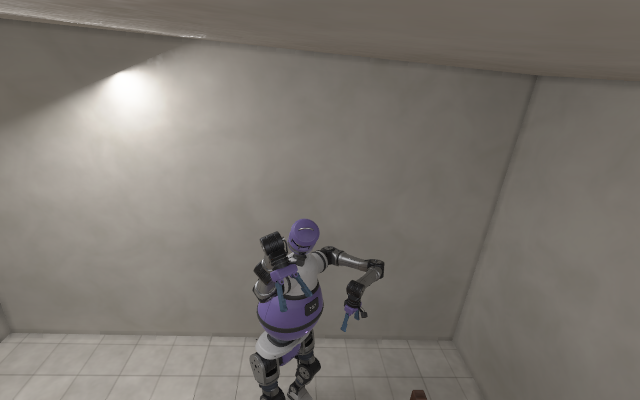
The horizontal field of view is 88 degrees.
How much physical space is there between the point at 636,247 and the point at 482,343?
1.492 meters

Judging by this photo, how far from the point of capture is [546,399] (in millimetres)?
2044

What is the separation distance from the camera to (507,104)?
2.342 meters

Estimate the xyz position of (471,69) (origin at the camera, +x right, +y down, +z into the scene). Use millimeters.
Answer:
(1019, -878, 2233)

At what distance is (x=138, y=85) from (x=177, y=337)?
209.6 cm

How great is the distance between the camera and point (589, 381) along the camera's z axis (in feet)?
5.813

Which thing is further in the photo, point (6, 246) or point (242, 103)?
point (6, 246)

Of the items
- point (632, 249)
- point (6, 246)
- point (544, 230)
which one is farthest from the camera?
point (6, 246)

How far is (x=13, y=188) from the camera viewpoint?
2.324m

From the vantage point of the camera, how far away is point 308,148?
2363mm

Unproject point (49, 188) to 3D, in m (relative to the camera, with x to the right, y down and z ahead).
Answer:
(-1.909, -0.081, 2.342)

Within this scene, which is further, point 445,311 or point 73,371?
point 445,311

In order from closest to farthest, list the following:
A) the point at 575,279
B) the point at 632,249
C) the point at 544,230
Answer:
the point at 632,249 → the point at 575,279 → the point at 544,230

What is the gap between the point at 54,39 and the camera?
1995mm

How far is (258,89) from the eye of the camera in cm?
218.6

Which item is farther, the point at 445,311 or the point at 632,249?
the point at 445,311

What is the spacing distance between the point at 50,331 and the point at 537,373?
147.40 inches

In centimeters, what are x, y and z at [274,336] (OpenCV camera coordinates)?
(-25.9, 77.6, 188.8)

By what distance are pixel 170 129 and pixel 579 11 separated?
2.330m

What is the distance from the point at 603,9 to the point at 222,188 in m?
2.354

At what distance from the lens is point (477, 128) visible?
7.855 feet

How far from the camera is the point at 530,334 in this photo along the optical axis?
2205 millimetres

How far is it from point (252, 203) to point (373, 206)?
36.48 inches
